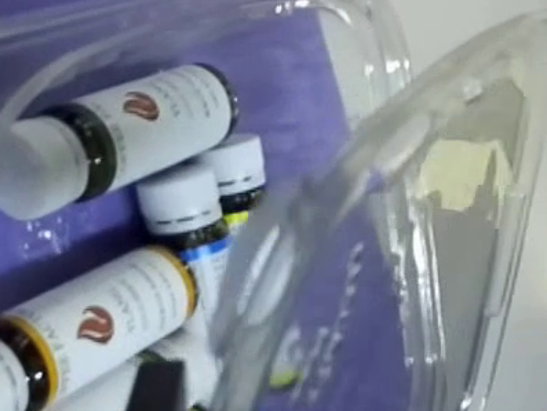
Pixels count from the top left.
- Say the depth of point (46,73). Use cm. Reply in plain English.
- The camera is 24.4 centimeters from point (46,73).
- Say the depth of point (123,229). Use cm. Reply in plain English.
- The camera is 27.7 centimeters from point (123,229).
- Say the depth of point (539,224). Use cm. Reply in plain English.
- The camera is 62.0 centimeters from point (539,224).
